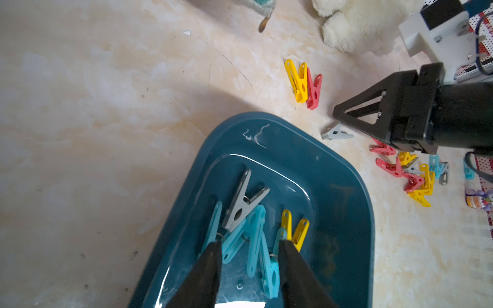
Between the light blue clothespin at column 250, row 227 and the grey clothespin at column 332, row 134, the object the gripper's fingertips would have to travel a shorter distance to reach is the light blue clothespin.
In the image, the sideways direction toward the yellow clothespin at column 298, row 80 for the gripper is right.
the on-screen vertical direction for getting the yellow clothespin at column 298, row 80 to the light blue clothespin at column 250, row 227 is down
